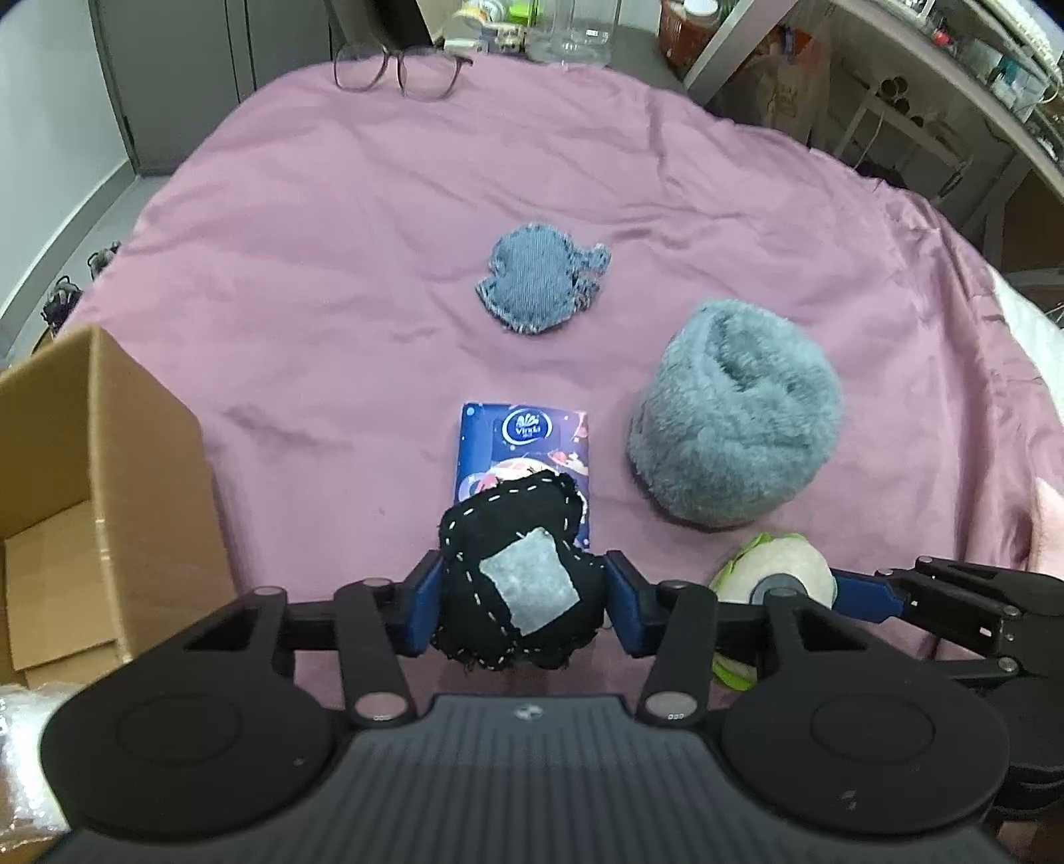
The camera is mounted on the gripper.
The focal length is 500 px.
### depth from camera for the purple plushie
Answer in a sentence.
This photo doesn't show any purple plushie.

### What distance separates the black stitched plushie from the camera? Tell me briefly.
124 mm.

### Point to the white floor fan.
I'd need a view that shows the white floor fan, and this one doesn't.

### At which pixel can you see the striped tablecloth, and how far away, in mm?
The camera can't see the striped tablecloth from here.

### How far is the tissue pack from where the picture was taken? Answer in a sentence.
Its depth is about 189 mm.

